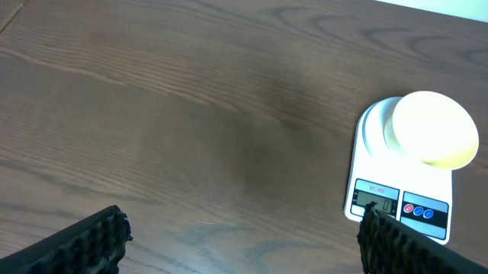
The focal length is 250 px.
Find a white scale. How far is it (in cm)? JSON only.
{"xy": [393, 181], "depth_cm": 37.7}
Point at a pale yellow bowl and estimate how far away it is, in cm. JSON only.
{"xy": [431, 132], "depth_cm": 38.3}
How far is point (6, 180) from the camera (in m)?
0.391
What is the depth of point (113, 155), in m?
0.408
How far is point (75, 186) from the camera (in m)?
0.389
